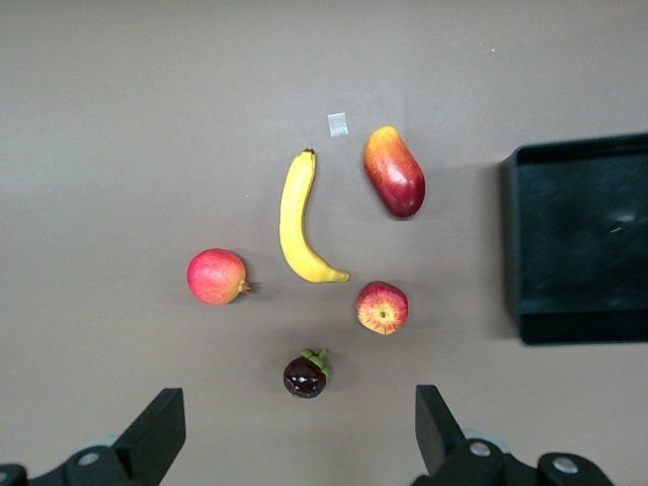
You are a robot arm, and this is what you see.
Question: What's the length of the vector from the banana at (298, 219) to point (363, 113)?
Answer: Around 17.1 centimetres

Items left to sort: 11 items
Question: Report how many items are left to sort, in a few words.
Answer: 11 items

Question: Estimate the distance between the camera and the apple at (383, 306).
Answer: Around 51.1 centimetres

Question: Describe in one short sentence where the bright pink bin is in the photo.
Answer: The bin at the right edge of the photo is dark, nearly black, not bright pink.

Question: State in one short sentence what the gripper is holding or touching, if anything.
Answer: The gripper is not holding or touching anything.

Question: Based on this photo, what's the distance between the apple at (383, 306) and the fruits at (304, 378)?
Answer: Around 14.9 centimetres

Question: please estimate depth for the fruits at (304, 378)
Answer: Around 53.9 centimetres

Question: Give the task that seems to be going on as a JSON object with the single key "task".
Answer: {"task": "possibly picking up fruit and placing it in the dark bin"}

